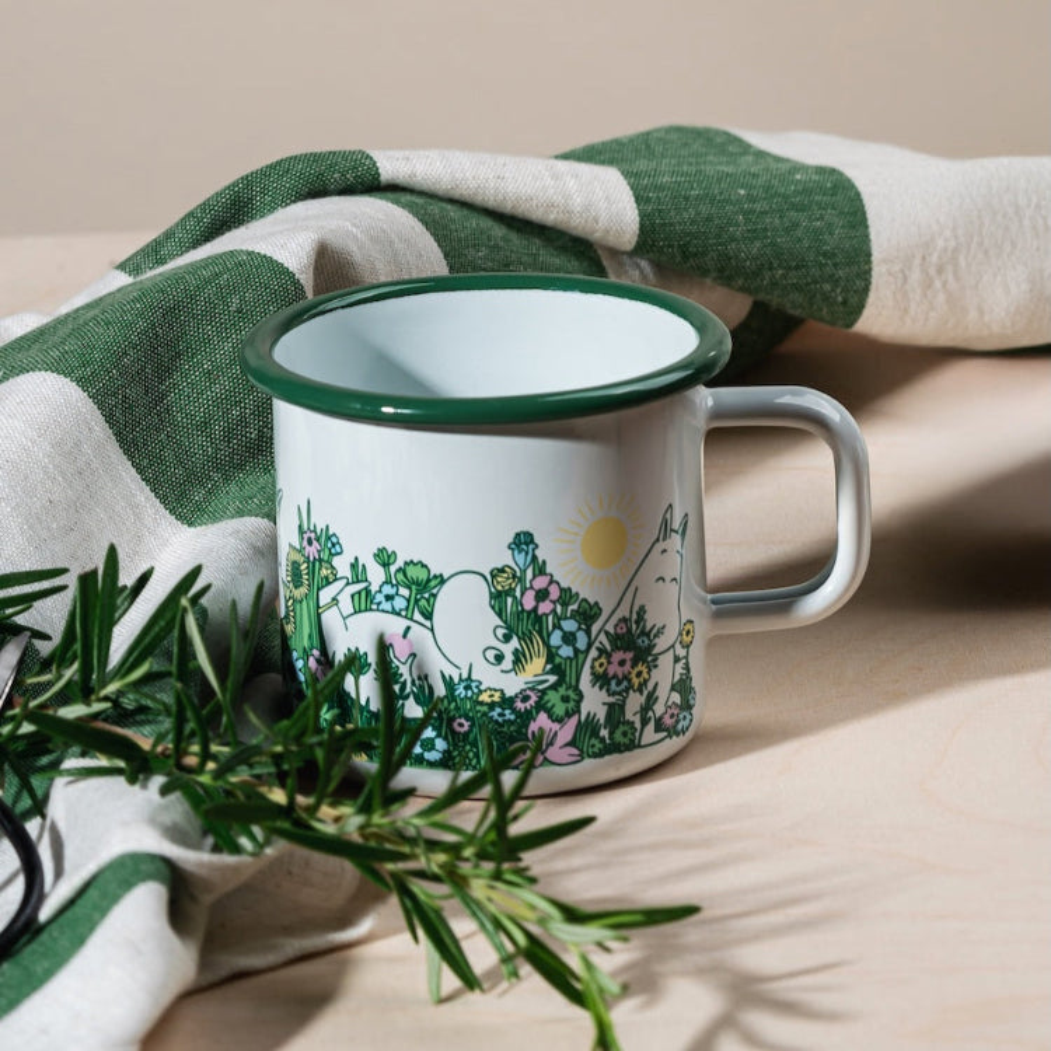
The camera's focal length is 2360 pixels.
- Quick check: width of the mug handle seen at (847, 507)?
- A gripper closing on the mug handle seen at (847, 507) needs an opening of about 3.4 centimeters.
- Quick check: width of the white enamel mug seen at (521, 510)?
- A gripper closing on the white enamel mug seen at (521, 510) needs an opening of about 9.6 centimeters.
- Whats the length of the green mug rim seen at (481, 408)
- The true length of the green mug rim seen at (481, 408), not its pixel size, is 8.5 centimeters.
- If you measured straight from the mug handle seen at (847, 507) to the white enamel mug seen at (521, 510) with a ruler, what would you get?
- As the crow flies, the mug handle seen at (847, 507) to the white enamel mug seen at (521, 510) is 7.4 centimeters.
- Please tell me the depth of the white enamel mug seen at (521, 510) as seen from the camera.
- From the viewpoint of this photo, the white enamel mug seen at (521, 510) is 40.7 centimeters away.
